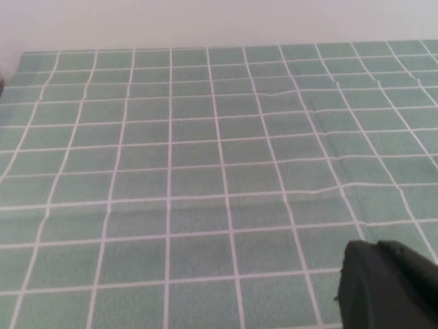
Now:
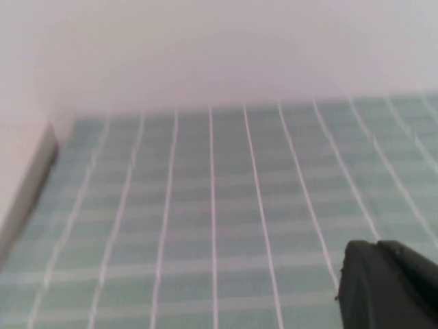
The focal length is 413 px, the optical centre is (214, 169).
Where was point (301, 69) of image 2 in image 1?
[267, 7]
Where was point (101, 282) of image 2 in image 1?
[46, 216]
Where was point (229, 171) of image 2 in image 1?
[188, 109]
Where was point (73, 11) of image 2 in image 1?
out of view
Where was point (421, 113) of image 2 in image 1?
[385, 59]
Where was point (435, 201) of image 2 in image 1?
[393, 141]
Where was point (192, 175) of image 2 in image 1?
[149, 113]
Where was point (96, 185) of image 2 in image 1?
[43, 120]
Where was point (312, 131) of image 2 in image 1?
[275, 73]
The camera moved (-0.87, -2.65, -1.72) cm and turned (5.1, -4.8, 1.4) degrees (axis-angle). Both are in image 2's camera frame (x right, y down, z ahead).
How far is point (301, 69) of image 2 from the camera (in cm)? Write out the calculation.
In image 1: (267, 7)
Lens distortion: small
Corrected for the turn = (267, 7) rotated by (-5.1, 4.8, -1.4) degrees = (297, 45)
Parallax in y = 45 - 69 = -24 px
Pixels from centre = 45 - 169 = -124 px
Depth = (focal length · move down - pixels from centre · move ahead) / parallax = (413 · (-2.65) - (-124) · (-1.72)) / (-24) = (-1094.45 - 213.28) / (-24) = -1307.73 / (-24) = 54.5 cm
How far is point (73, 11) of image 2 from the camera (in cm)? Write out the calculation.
In image 1: out of view, so can't triangulate
Depth ≈ 51.5 cm
